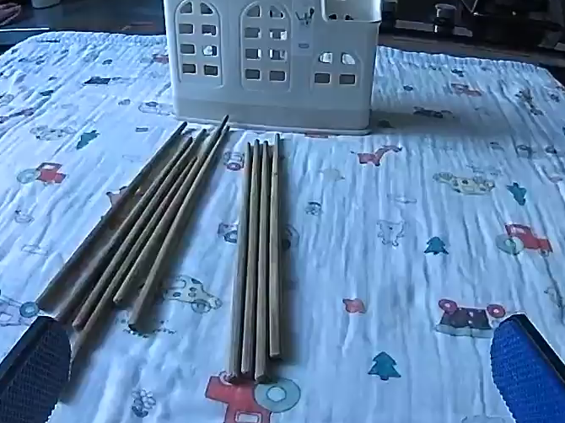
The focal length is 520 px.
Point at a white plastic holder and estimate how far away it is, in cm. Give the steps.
Location: (270, 45)
Edges: (168, 41), (376, 52)
Span in pixels = sqrt((376 - 168)^2 + (52 - 41)^2) = 208 px
Real span: about 18.8 cm
Depth = focal length * real span / span in pixels = 520 * 18.8 / 208 = 47.0 cm
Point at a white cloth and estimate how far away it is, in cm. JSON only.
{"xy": [481, 205], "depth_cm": 37.9}
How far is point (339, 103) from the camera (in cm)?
46.1
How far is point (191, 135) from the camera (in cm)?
46.2
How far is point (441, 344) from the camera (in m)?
0.267
